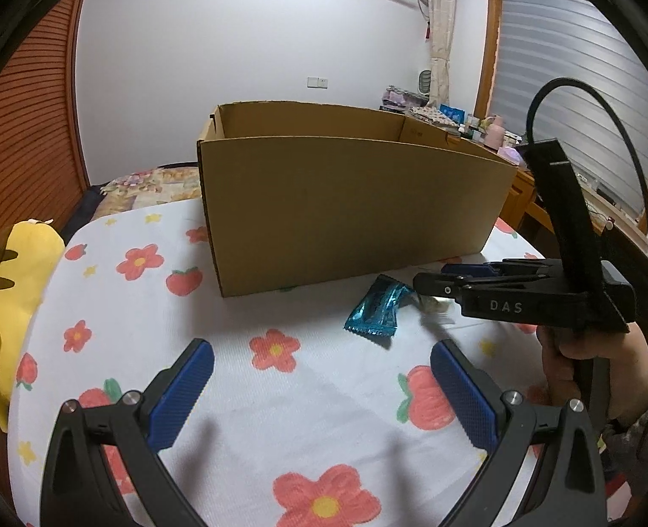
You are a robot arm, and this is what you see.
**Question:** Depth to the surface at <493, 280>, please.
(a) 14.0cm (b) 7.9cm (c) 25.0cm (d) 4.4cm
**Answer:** (a) 14.0cm

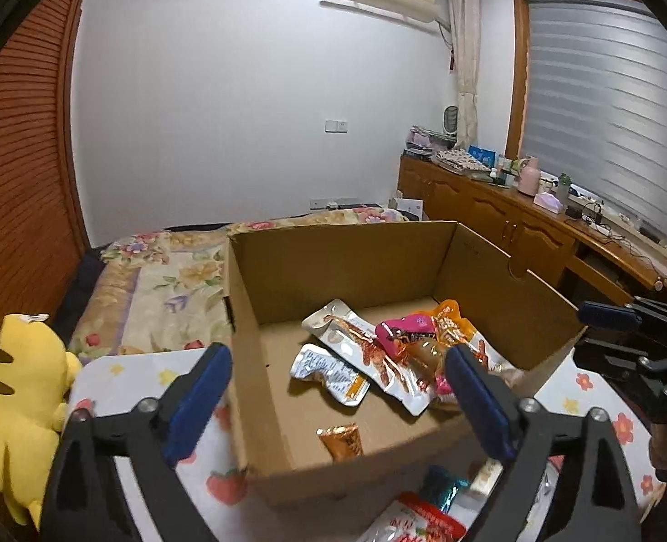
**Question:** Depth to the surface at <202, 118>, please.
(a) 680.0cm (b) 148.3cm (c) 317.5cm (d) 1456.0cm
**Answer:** (b) 148.3cm

